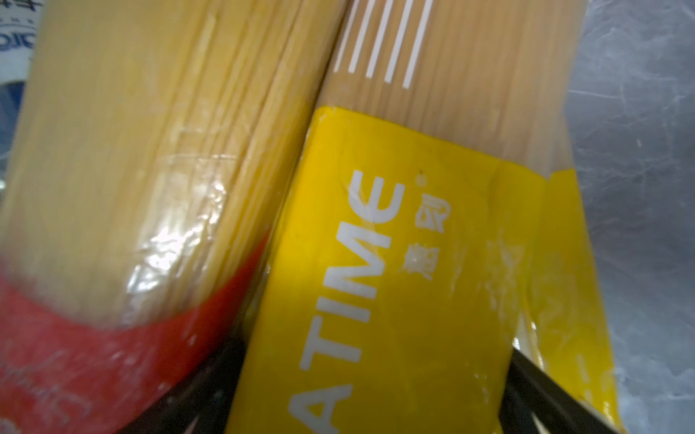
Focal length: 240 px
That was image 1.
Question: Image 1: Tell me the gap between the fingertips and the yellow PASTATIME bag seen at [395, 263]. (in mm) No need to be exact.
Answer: 46 mm

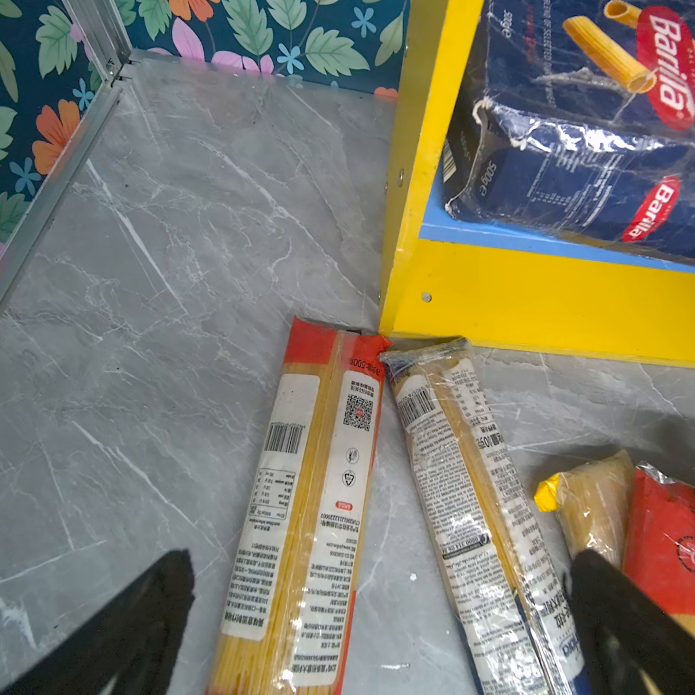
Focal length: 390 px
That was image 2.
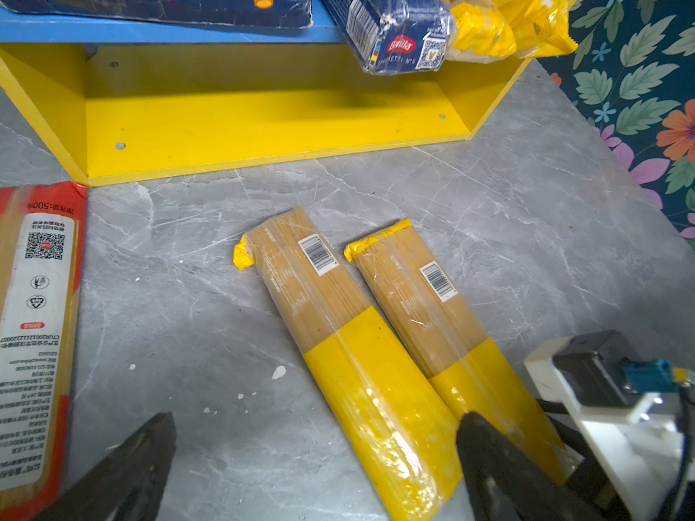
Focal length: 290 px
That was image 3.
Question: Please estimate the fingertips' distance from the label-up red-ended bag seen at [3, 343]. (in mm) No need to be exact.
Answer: 248 mm

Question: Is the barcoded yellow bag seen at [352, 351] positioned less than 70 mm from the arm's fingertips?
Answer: no

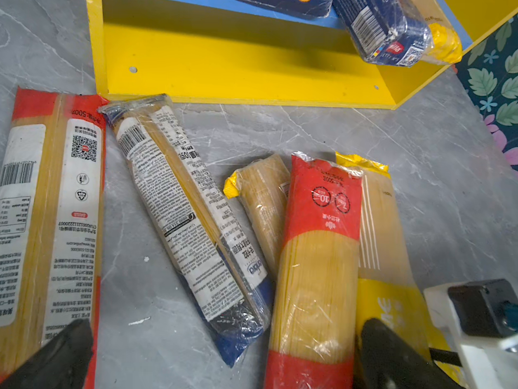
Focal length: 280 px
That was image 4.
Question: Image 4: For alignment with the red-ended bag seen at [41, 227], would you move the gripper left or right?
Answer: left

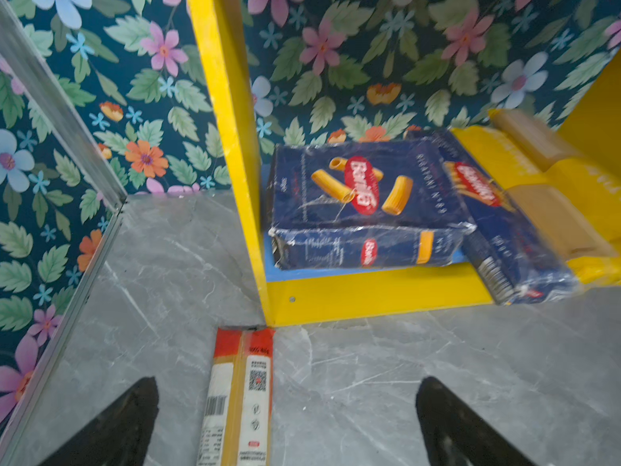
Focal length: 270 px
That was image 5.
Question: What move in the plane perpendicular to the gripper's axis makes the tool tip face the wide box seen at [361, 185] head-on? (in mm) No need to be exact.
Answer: right 82 mm and up 7 mm

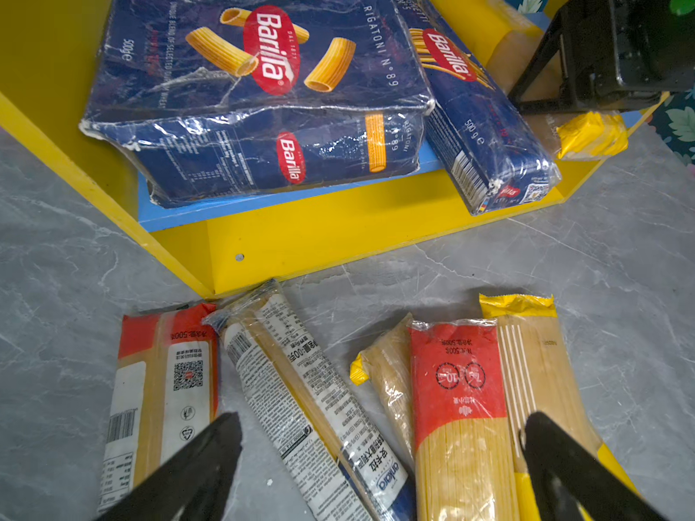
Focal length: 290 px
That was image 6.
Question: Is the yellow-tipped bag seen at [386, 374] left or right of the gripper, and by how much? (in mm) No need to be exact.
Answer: right 4 mm

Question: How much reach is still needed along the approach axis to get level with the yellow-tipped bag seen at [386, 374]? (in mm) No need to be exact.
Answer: 145 mm

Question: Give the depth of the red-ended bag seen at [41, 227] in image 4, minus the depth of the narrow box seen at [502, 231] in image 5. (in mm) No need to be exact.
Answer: -47 mm

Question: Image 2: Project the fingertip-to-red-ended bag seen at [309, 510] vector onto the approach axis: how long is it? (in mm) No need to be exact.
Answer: 131 mm

